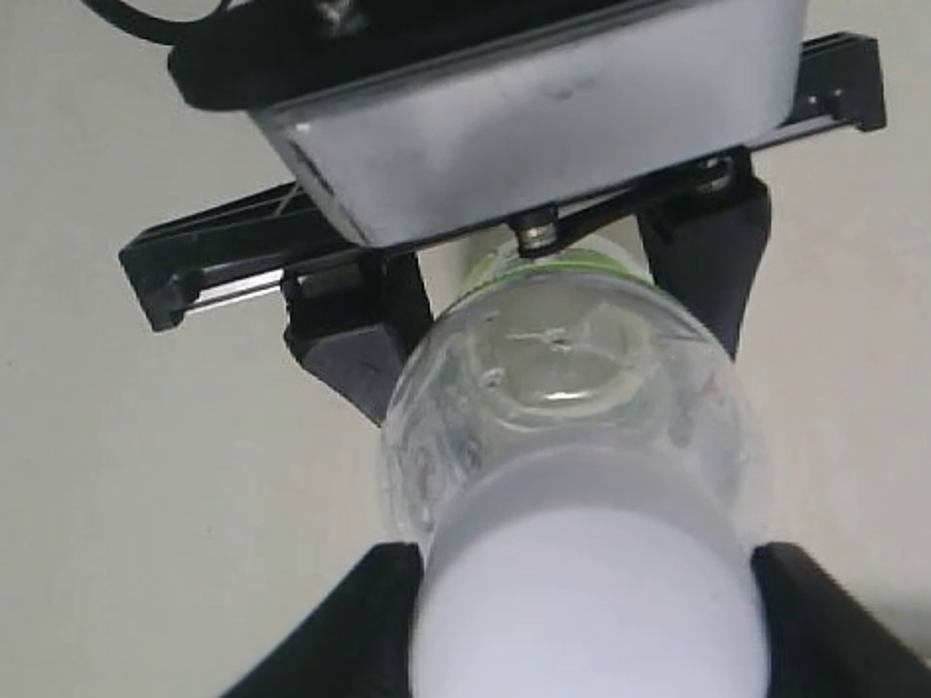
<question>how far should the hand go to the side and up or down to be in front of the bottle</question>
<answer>The end effector points straight at the bottle after shifting 0.2 centimeters to the left and 2.3 centimeters up.</answer>
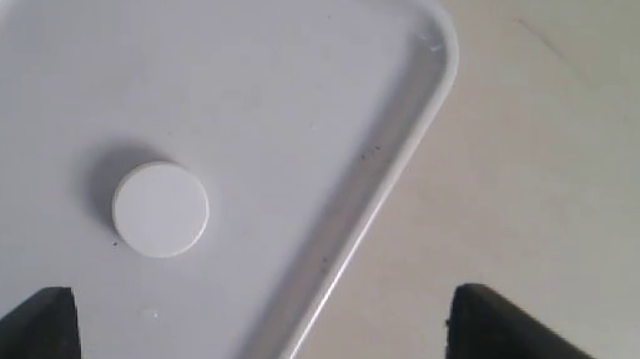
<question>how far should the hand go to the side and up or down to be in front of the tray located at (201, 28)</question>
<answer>The end effector points straight at the tray after shifting 2.5 centimeters to the left and 3.4 centimeters up.</answer>
